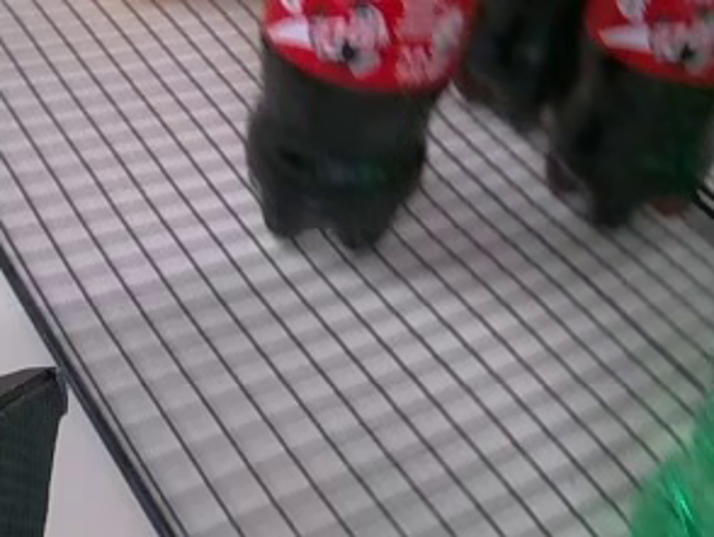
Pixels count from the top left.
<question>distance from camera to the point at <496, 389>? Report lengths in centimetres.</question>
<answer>Somewhere near 29.5 centimetres.</answer>
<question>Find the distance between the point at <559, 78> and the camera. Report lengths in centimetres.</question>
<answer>Its depth is about 38.3 centimetres.</answer>
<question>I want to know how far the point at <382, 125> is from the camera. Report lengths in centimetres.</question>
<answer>I'd estimate 29.2 centimetres.</answer>
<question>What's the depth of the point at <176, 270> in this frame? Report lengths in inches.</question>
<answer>Maybe 12.0 inches.</answer>
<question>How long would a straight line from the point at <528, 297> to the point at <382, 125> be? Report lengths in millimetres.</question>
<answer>Looks like 84 millimetres.</answer>
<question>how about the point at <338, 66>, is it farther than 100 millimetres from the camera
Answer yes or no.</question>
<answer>yes</answer>
